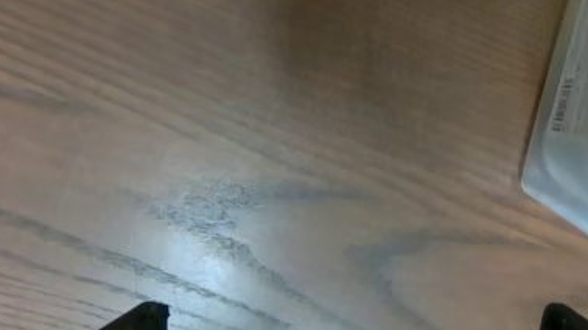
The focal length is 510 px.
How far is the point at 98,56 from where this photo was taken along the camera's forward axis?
257 millimetres

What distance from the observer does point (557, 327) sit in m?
0.08

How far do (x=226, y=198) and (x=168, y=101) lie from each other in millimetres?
57

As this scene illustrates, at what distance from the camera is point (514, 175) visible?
0.27 m

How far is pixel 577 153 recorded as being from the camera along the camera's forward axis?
202 millimetres

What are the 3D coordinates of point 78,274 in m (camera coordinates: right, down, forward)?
(-0.110, 0.056, 0.274)

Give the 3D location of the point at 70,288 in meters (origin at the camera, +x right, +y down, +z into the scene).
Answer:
(-0.115, 0.064, 0.275)

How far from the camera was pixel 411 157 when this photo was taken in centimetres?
26.6

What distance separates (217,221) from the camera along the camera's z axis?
0.886ft

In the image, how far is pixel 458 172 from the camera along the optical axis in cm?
26.7

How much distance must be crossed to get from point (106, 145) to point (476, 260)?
206mm

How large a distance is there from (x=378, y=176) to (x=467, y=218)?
55mm

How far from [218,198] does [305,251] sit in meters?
0.05

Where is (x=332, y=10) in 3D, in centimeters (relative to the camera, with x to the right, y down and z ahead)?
(2.0, -7.9, 25.4)

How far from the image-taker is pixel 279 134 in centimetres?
26.3

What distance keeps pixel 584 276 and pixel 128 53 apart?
0.28 meters

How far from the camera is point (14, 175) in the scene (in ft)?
0.87

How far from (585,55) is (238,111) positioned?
0.17 metres
